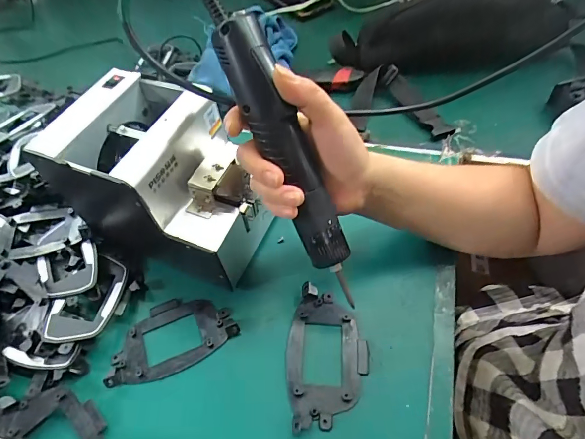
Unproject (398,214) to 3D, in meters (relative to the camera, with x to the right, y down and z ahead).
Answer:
(0.093, -0.004, 0.326)

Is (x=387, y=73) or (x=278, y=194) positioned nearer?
(x=278, y=194)

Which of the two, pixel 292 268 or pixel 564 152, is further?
pixel 292 268

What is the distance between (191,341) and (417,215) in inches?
9.43

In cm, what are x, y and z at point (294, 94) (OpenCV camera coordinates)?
(0.1, -8.5, 24.9)

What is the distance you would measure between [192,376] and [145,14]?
51.8 cm

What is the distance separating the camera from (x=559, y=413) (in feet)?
1.021

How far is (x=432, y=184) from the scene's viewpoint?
0.322m

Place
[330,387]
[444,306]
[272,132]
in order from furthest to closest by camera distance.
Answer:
[444,306], [330,387], [272,132]

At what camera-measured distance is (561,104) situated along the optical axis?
0.491 meters

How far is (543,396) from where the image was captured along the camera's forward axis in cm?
33.3

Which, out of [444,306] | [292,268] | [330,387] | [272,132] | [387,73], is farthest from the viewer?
[387,73]

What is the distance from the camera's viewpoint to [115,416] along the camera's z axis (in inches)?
11.62

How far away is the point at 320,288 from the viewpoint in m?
0.355

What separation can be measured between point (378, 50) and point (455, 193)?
12.94 inches

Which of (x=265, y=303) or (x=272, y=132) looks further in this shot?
(x=265, y=303)

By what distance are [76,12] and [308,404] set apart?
1.081 meters

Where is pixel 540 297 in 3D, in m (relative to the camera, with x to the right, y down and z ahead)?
(0.322, 0.103, 0.487)

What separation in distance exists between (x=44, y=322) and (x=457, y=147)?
0.502 meters

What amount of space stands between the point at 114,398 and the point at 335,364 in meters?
0.198

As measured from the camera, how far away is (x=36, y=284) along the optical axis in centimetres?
34.7

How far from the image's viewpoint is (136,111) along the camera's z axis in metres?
0.359

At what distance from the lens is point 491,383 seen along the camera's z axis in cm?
34.9
